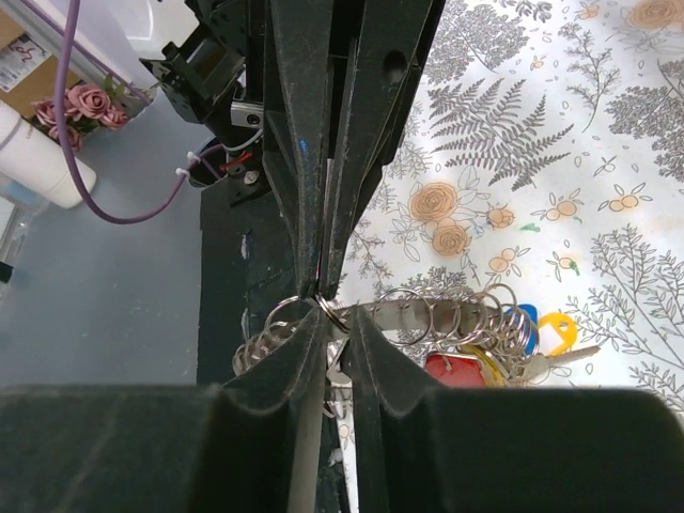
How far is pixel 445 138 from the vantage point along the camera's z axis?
371 millimetres

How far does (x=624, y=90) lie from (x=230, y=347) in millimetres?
375

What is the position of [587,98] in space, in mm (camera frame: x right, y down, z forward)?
(191, -127, 325)

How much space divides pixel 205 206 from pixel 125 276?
12.7cm

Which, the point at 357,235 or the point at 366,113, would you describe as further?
the point at 357,235

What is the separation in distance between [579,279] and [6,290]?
744 mm

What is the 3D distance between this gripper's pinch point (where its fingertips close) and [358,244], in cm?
21.1

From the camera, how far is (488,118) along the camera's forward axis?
0.360 meters

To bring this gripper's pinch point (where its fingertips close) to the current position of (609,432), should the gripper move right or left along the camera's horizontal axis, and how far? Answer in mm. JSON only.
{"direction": "right", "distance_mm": 21}

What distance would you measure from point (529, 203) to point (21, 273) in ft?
2.300

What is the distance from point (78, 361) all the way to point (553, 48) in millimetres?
567

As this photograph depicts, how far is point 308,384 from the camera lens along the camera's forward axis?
84 mm

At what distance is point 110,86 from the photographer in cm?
68.5

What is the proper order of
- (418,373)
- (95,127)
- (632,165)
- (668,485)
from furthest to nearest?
(95,127), (632,165), (418,373), (668,485)

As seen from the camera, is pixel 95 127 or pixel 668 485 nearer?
pixel 668 485

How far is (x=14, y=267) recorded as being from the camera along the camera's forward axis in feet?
2.120

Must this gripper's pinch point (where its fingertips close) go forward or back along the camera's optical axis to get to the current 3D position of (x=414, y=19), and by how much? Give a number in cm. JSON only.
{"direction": "back", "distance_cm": 2.0}

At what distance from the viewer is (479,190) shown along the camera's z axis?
32.8cm

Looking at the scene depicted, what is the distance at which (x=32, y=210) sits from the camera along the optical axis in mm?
724

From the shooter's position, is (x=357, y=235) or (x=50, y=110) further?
(x=50, y=110)

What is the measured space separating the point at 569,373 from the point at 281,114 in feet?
0.690

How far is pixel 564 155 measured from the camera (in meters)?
0.310

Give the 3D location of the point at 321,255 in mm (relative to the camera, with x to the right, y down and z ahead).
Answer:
(-7, -2, 144)

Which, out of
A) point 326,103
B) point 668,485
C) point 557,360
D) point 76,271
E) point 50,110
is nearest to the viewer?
point 668,485

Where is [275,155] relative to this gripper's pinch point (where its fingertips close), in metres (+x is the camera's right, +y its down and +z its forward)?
(-0.028, -0.066, 0.036)

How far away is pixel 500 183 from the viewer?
32.3 centimetres

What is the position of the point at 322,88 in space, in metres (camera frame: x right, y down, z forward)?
(-0.006, -0.055, 0.133)
